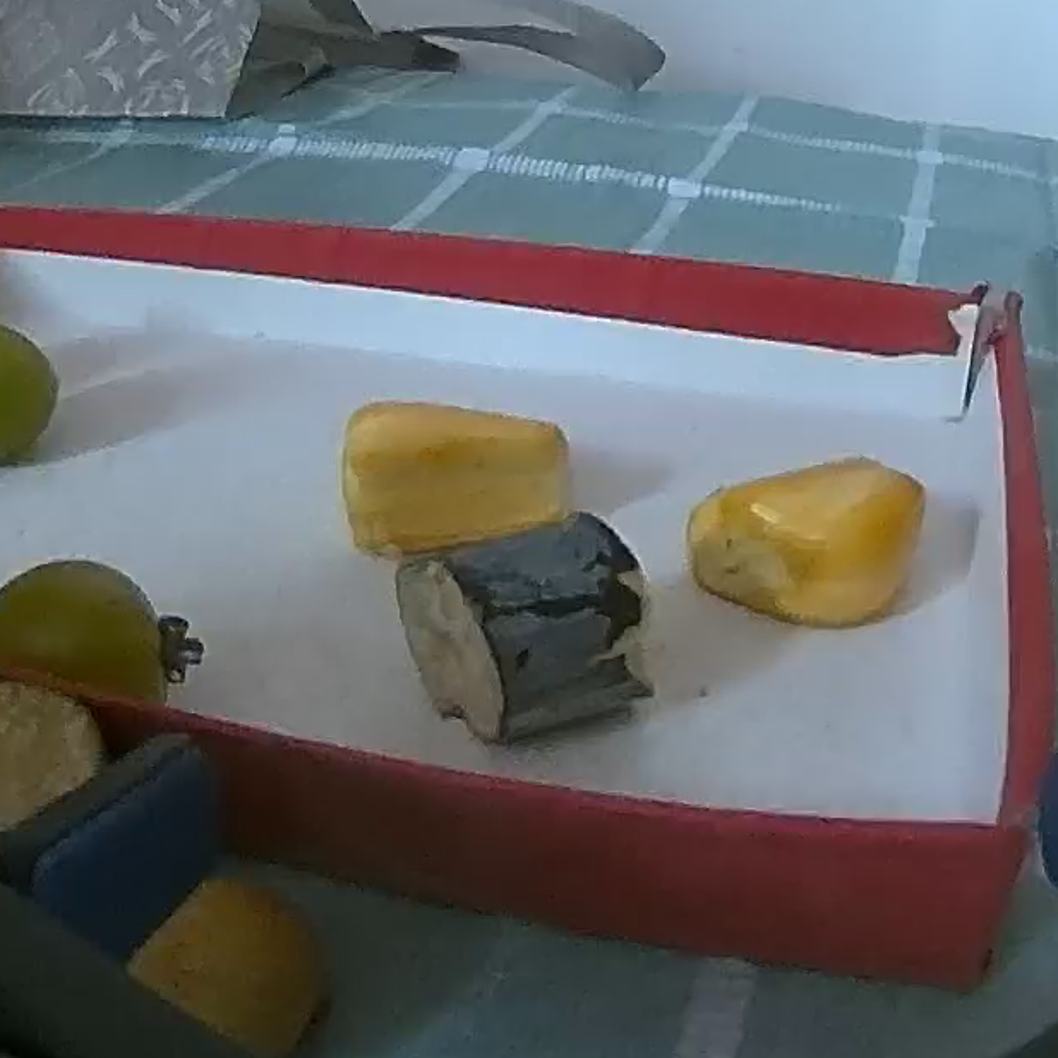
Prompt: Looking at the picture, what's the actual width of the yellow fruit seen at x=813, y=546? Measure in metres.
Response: 0.031

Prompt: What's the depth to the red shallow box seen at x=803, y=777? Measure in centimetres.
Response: 21.5

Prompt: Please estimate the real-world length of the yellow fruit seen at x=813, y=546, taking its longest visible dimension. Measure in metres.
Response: 0.046

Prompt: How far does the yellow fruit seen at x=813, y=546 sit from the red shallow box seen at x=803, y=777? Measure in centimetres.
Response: 4.8

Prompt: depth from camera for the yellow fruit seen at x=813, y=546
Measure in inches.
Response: 9.6

